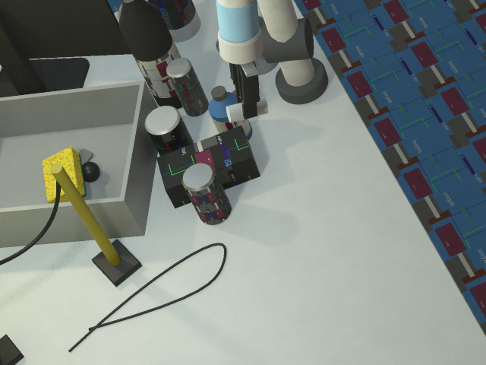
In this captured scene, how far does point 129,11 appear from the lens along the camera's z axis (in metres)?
2.441

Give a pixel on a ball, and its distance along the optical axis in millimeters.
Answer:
[90, 172], 2544 millimeters

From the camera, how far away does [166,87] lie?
2582mm

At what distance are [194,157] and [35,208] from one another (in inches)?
12.80

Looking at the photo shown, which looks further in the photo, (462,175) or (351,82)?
(351,82)

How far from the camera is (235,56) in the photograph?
6.617 feet

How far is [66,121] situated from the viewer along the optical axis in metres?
2.658

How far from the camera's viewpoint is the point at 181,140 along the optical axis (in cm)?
249.5

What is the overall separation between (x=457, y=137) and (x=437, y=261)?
1098 mm

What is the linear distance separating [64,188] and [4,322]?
0.363 m

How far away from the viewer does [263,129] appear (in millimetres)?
2539

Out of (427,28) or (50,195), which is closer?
(50,195)

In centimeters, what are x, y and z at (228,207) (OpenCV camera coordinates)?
(-2.7, 4.8, 241.9)

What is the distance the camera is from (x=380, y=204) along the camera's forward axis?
234.9cm

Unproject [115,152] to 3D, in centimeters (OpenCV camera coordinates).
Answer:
(-26.7, -6.3, 260.8)

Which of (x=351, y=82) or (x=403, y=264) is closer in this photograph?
(x=403, y=264)

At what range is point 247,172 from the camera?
8.035 feet

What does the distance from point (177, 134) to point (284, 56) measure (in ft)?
0.856
